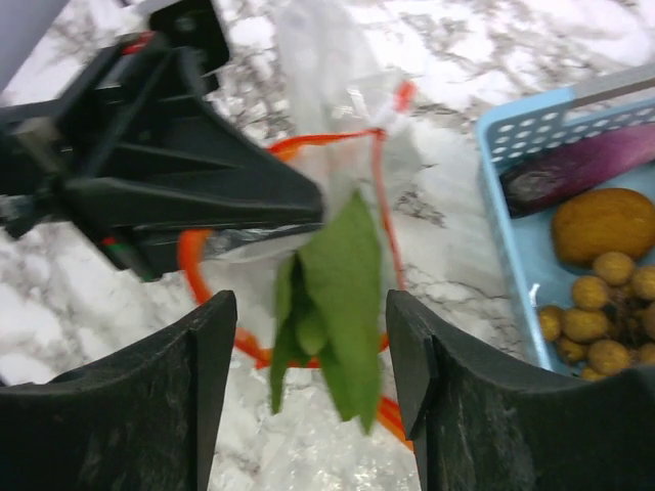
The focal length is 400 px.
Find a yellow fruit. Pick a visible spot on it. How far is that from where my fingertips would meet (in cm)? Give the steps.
Where the fingertips would meet: pixel (310, 296), depth ~ 14.9 cm
Yellow fruit: pixel (612, 266), depth ~ 25.1 cm
Ahead = object depth - fingertip depth = 25.1 - 14.9 = 10.2 cm
Right of the fingertips ~ 18.5 cm
Down from the fingertips ~ -0.6 cm
Total distance = sqrt(ahead**2 + right**2 + down**2) = sqrt(10.2**2 + 18.5**2 + (-0.6)**2) = 21.1 cm
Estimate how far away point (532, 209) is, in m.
0.300
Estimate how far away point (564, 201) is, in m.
0.303
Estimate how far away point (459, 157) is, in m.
0.353
